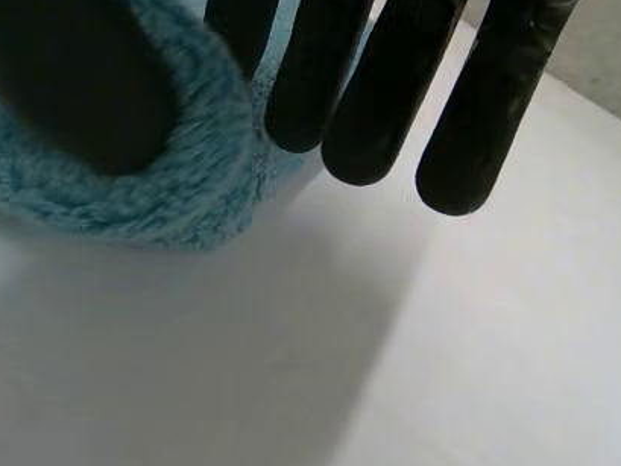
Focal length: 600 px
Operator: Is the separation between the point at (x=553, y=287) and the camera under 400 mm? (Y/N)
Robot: Y.
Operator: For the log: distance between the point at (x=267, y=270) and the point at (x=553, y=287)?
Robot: ~122 mm.
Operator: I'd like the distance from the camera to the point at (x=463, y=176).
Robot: ~118 mm.
